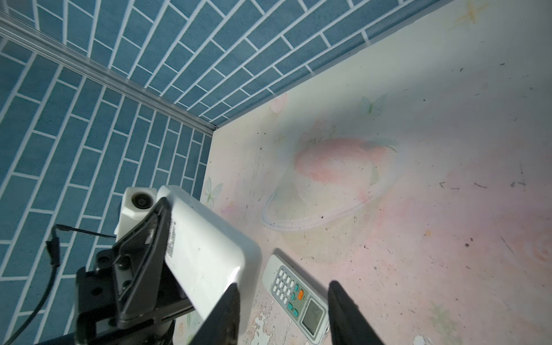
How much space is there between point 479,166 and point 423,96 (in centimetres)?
10.9

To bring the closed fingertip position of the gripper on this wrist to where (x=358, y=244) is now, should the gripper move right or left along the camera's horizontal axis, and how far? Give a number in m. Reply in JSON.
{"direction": "right", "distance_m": 0.109}

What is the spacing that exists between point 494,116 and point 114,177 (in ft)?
2.44

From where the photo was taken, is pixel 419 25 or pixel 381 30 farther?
pixel 381 30

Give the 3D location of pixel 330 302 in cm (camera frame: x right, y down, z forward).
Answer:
(2.2, 5.2, 8.9)

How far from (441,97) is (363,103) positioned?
103 millimetres

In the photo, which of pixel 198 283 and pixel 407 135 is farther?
pixel 407 135

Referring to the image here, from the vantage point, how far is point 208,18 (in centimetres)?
36.3

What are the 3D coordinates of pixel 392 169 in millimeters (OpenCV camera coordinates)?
(152, -14, 267)

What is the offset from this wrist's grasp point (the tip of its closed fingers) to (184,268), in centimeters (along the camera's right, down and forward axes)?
(-6.2, 0.3, 3.2)

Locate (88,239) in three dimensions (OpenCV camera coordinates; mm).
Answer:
(-468, 133, 470)

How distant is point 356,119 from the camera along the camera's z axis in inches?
12.72

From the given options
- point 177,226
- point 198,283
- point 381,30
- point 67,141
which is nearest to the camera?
point 198,283

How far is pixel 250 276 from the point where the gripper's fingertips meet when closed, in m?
0.02

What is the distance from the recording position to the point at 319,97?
1.278 feet

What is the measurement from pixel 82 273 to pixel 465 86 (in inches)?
16.90

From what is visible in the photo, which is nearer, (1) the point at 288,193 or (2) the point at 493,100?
(2) the point at 493,100

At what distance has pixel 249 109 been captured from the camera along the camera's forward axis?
572 millimetres

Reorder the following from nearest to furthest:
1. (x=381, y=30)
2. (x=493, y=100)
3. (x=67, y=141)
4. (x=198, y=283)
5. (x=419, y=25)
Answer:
(x=198, y=283), (x=493, y=100), (x=419, y=25), (x=381, y=30), (x=67, y=141)

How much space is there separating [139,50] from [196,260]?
538 millimetres

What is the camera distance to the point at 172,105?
24.64 inches

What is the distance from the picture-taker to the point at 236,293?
8.7cm

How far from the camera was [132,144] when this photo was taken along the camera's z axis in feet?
1.82

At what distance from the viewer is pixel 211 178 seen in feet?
1.99

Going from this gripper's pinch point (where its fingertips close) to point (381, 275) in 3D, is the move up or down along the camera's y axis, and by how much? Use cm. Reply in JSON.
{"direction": "down", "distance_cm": 6.0}

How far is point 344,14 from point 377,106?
0.550ft

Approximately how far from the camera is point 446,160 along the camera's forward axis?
23.0cm
